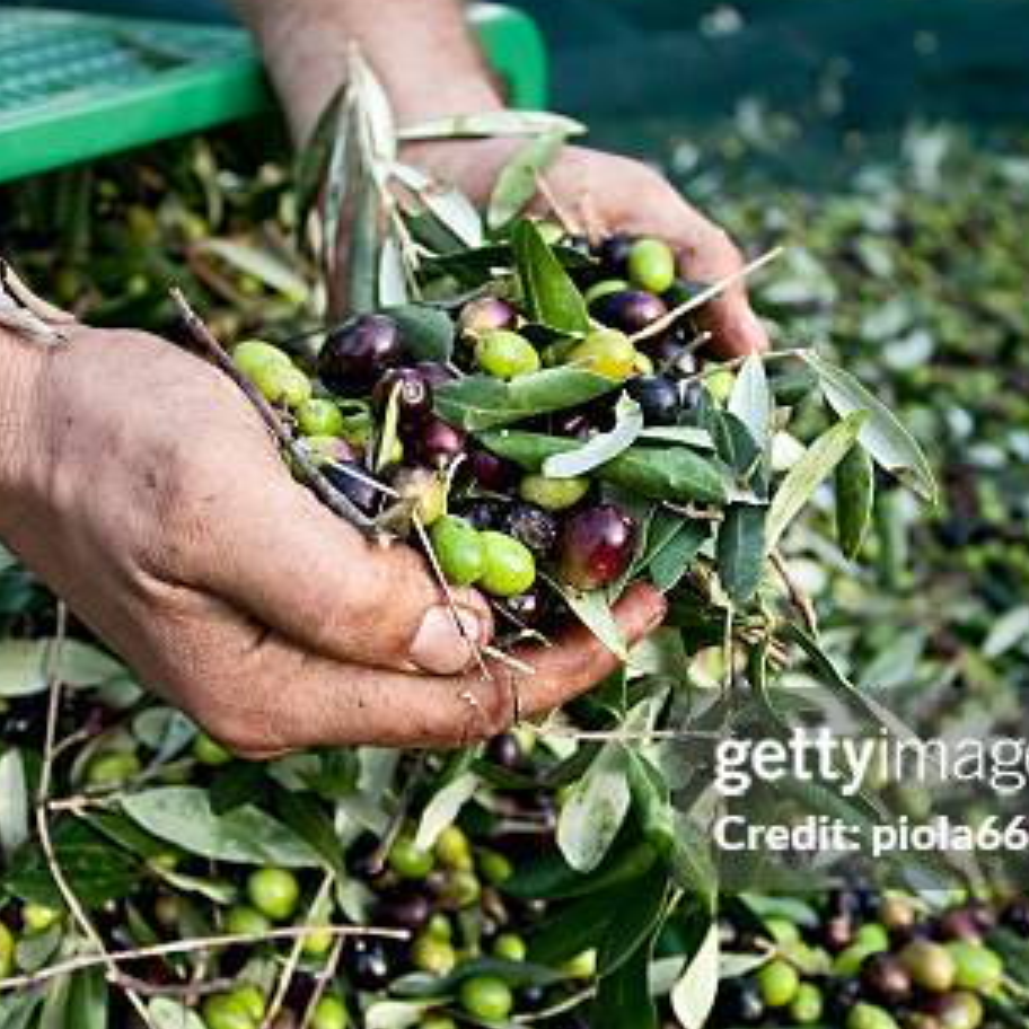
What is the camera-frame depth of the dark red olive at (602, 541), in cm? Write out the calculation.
Edge pixels: (597, 502), (597, 590)
Actual span across the view ≈ 2.0 cm
Span in the image = 590 - 502 = 88 px
Focal length ≈ 1380 px
Depth = focal length · actual span / span in the image = 1380 · 2.0 / 88 = 31.4 cm
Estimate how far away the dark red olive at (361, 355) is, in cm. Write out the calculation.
Edge pixels: (318, 355), (404, 355)
Actual span across the view ≈ 2.1 cm
Span in the image = 404 - 318 = 86 px
Depth = focal length · actual span / span in the image = 1380 · 2.1 / 86 = 33.7 cm
